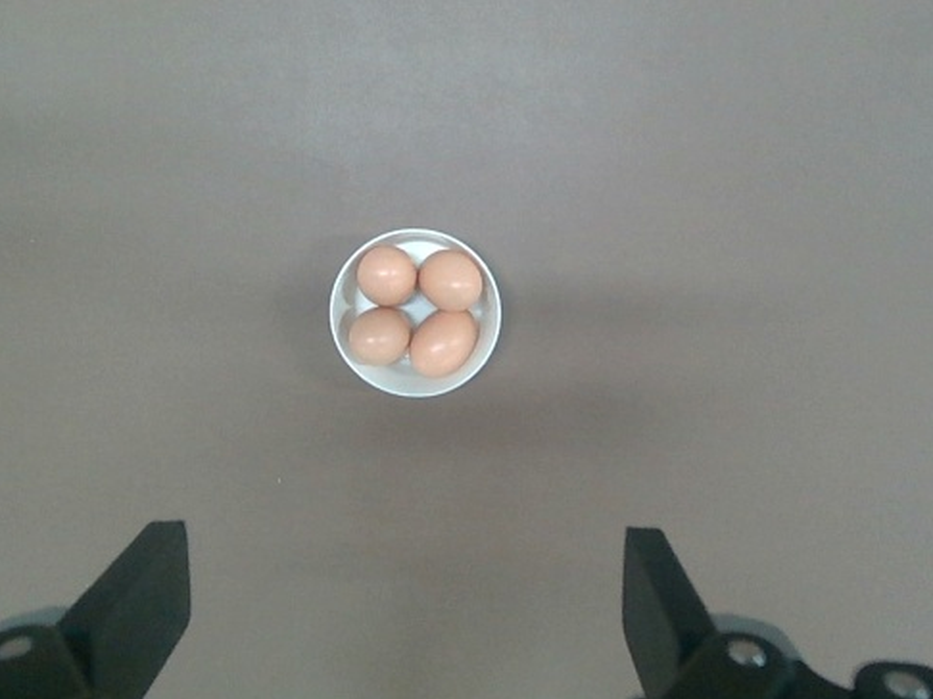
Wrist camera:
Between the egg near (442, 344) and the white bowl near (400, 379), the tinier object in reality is the egg.
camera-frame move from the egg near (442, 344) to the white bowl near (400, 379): 3.0 cm left, 2.5 cm down and 0.8 cm forward
